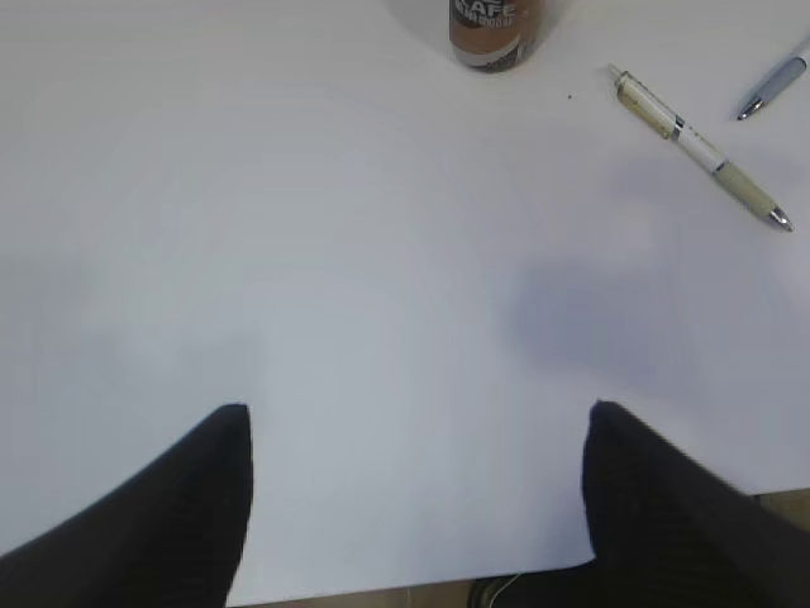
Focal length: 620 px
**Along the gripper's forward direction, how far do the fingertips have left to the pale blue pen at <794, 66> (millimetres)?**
317 mm

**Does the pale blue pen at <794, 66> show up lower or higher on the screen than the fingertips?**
Higher

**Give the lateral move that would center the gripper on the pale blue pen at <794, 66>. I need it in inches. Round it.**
Right 9 in

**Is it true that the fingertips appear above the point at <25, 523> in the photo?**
Yes

